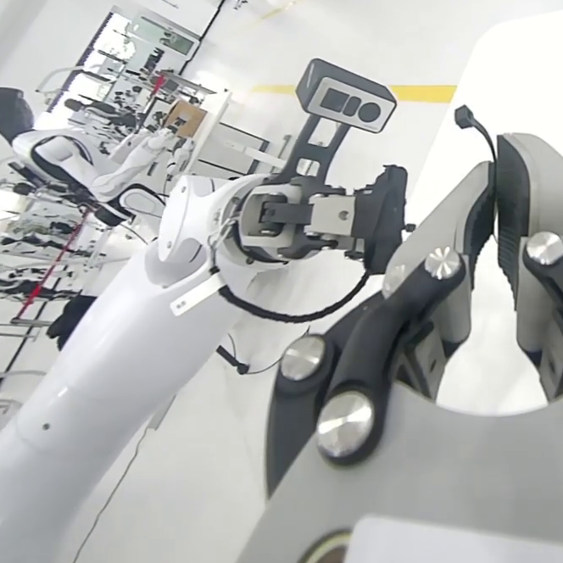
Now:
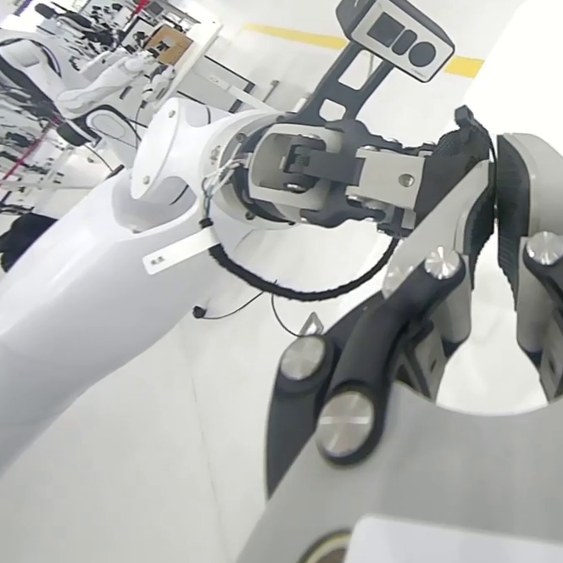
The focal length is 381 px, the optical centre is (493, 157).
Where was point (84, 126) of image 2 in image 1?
[118, 207]
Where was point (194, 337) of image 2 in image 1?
[240, 393]
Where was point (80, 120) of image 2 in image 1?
[114, 202]
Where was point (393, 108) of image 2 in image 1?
[397, 144]
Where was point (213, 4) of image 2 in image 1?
[223, 72]
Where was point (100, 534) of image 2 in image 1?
out of view
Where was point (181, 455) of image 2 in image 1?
[242, 511]
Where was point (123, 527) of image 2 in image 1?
out of view
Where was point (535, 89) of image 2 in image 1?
[495, 115]
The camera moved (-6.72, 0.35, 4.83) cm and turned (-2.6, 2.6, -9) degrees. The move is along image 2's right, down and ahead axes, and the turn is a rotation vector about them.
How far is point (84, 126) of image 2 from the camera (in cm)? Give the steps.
Same point in image 1: (118, 207)
Lens distortion: small
With the camera's turn undone = (118, 207) rotated by (2.6, -2.6, 9) degrees = (81, 128)
Parallax in x = 81 - 84 = -3 px, too small to triangulate
Depth ~ 209.4 cm
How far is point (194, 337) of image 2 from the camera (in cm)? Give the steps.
Same point in image 1: (240, 393)
Lens distortion: small
With the camera's turn undone = (240, 393) rotated by (2.6, -2.6, 9) degrees = (188, 334)
Parallax in x = 188 - 194 = -6 px, too small to triangulate
Depth ~ 200.1 cm
